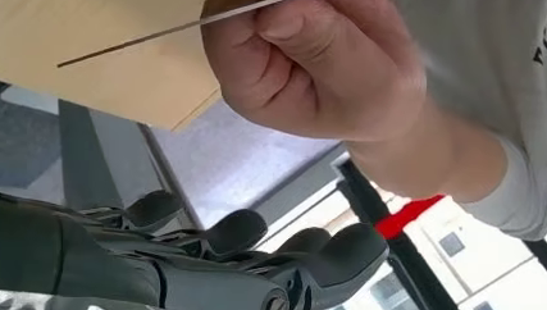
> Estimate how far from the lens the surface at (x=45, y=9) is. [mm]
Somewhere near 413 millimetres.
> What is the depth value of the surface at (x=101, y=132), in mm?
1426 millimetres, roughly.
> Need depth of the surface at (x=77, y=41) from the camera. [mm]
That's 463 millimetres.
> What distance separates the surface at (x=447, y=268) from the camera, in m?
Around 3.654 metres.
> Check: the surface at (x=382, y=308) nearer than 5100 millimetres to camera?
Yes.
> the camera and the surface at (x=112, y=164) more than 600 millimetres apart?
Yes.
